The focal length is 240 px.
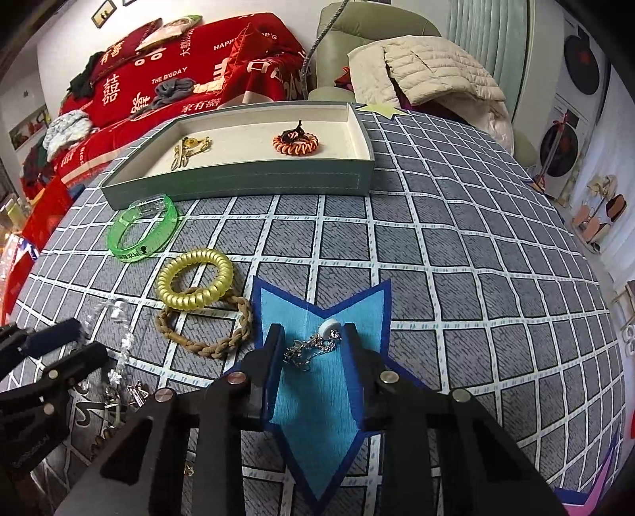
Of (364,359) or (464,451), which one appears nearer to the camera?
(464,451)

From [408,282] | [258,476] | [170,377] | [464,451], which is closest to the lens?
[464,451]

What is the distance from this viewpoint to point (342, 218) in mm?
188

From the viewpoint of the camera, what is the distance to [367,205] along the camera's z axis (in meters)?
0.20

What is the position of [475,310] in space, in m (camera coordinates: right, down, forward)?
(0.111, 0.027, 0.135)

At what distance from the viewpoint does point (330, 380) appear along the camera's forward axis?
11.6 centimetres

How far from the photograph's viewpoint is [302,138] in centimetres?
24.4

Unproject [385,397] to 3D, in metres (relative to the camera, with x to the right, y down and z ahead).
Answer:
(0.025, 0.042, 0.071)

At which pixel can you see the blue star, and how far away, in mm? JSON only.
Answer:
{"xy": [318, 417], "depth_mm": 104}

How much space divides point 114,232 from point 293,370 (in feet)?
0.69

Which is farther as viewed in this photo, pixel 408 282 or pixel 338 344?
pixel 408 282

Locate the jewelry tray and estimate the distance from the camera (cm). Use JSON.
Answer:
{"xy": [237, 179], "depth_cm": 19.3}

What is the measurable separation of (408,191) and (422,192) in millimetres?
15

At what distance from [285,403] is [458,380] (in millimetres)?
96

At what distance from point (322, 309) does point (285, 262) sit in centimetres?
4.2

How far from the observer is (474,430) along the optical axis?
5.0cm

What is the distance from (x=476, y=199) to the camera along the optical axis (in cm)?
21.1

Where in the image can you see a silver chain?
(313,346)

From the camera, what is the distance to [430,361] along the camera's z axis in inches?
4.68

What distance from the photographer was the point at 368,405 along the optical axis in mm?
69

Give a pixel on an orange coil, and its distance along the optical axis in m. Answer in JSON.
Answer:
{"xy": [295, 144], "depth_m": 0.242}
